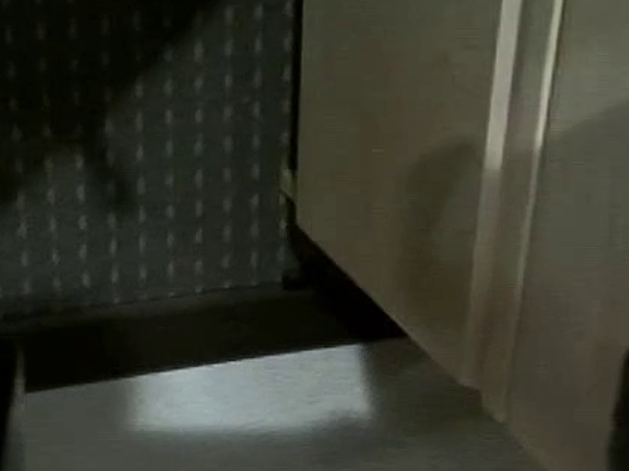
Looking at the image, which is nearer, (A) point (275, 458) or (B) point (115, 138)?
(A) point (275, 458)

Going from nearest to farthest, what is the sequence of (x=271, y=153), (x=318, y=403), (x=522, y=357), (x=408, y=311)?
(x=522, y=357) → (x=408, y=311) → (x=318, y=403) → (x=271, y=153)

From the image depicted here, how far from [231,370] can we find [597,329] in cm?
39.3

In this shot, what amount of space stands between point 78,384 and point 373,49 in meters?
0.338

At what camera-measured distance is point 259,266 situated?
3.280 feet

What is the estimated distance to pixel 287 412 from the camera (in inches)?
31.99

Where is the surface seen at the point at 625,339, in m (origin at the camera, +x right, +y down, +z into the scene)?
(0.131, 0.045, 0.502)

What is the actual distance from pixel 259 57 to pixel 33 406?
348 millimetres

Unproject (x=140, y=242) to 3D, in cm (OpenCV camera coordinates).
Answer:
(-15.2, 0.6, 94.5)

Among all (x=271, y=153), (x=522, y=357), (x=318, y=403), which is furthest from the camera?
(x=271, y=153)

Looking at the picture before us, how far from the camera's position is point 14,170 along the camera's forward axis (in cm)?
87.8

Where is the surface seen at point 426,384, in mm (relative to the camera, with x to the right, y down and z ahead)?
(82, 114, 859)

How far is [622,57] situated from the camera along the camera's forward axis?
19.32 inches

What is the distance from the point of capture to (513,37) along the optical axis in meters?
0.568

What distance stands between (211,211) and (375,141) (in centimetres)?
27.1

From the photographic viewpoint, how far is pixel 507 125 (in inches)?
22.72

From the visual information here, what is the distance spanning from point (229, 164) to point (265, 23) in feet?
0.406

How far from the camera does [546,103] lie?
544 mm

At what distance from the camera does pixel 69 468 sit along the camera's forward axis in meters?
0.732

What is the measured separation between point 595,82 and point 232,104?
1.535 ft

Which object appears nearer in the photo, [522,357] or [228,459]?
[522,357]

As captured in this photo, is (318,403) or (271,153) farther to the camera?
(271,153)

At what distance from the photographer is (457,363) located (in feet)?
2.113
